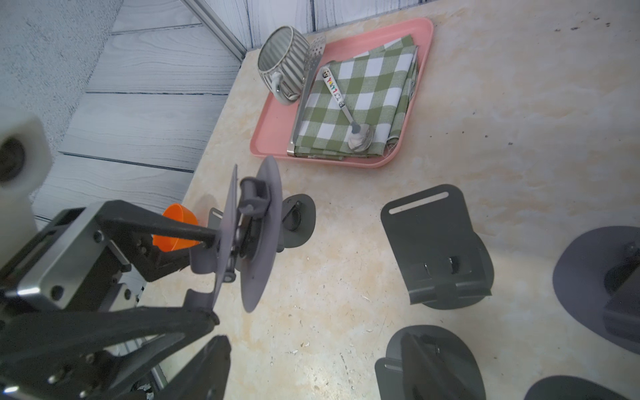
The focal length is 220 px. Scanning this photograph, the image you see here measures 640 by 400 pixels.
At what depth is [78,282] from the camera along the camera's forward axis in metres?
0.12

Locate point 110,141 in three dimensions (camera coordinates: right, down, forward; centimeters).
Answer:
(-47.2, -15.2, 51.6)

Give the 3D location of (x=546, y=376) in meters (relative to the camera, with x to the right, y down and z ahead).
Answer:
(0.181, 0.119, 0.175)

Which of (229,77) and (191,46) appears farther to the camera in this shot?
(229,77)

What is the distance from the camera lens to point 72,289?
114mm

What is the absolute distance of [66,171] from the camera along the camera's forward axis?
48.3 centimetres

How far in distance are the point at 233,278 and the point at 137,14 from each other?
650 millimetres

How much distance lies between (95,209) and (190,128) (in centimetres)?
56.2

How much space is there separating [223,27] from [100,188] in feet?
1.58

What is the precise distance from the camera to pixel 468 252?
0.17 m

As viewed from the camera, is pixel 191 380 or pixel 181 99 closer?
pixel 191 380

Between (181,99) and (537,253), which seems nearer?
(537,253)

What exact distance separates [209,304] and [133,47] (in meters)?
0.64

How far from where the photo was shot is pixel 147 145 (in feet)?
1.85

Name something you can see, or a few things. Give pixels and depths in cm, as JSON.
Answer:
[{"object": "steel spoon", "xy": [360, 136], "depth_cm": 30.3}, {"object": "green-and-white checked cloth", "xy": [360, 100], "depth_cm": 33.6}, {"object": "grey striped mug", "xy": [282, 62], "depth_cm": 36.0}]

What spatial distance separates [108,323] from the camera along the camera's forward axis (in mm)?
101

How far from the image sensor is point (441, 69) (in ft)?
0.97

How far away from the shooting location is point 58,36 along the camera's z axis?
42.5 centimetres
